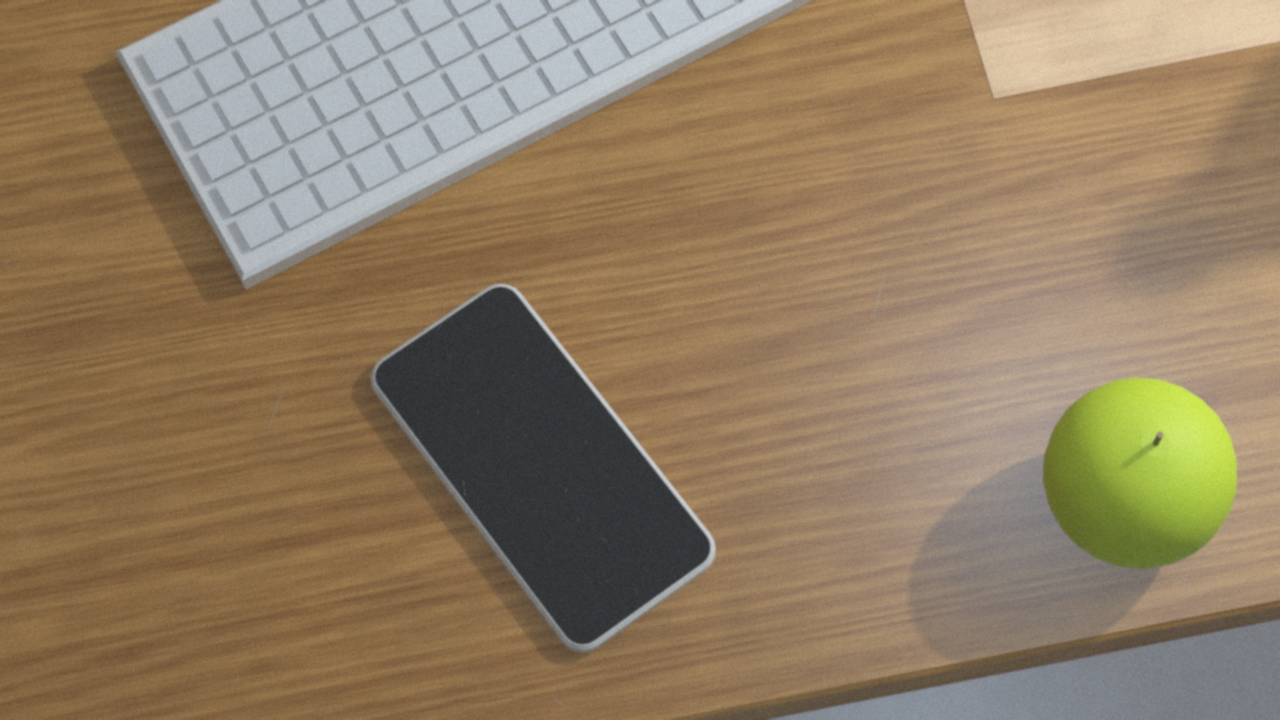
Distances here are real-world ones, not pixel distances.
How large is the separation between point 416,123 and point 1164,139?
33.4 cm

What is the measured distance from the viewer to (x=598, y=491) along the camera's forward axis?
102.6 centimetres

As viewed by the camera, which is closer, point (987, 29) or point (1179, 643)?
point (987, 29)

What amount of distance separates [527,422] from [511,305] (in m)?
0.06

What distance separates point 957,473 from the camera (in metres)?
1.04

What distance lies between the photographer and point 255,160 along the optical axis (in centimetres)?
107.7

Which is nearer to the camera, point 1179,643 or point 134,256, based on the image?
point 134,256

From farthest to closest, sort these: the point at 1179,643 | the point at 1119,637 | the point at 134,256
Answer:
the point at 1179,643, the point at 134,256, the point at 1119,637

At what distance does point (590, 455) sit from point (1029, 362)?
19.4 centimetres

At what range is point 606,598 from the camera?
1008 millimetres

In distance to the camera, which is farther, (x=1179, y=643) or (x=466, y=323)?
(x=1179, y=643)

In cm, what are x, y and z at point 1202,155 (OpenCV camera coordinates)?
(25.1, -9.1, 109.0)

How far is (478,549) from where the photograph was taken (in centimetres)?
102.5

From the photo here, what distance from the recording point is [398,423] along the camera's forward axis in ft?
3.42

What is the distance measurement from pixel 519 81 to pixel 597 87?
0.04 meters

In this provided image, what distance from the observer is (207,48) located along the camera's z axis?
43.16 inches

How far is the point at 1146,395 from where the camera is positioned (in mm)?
977

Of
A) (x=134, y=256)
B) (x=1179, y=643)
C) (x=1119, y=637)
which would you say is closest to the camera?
(x=1119, y=637)

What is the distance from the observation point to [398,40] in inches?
43.17

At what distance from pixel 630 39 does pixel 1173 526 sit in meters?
0.33

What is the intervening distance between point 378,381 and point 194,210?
12.1cm

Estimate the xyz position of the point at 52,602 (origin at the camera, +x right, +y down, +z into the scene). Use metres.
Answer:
(-0.245, 0.101, 1.019)

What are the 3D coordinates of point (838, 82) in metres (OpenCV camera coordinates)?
(0.090, -0.126, 1.105)
